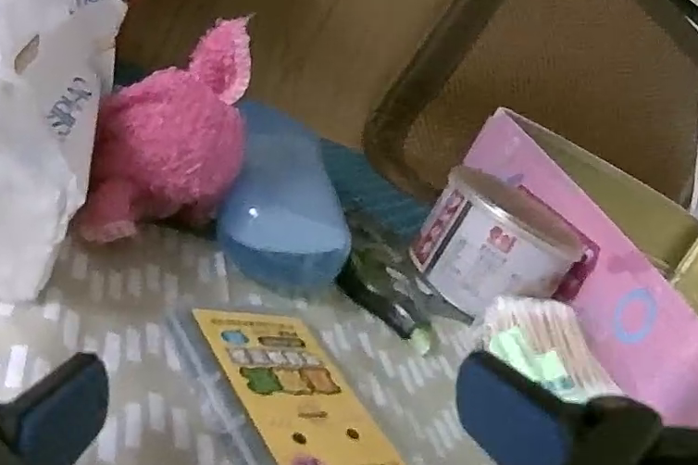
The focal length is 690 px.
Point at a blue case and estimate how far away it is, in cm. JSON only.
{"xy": [285, 207], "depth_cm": 26.5}
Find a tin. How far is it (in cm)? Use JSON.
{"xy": [498, 244], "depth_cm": 32.2}
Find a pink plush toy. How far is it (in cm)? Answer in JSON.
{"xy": [179, 142], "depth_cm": 23.9}
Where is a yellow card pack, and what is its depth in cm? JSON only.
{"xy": [304, 410], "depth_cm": 19.6}
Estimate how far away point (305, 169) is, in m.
0.308
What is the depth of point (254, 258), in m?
0.256
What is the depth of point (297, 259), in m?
0.256
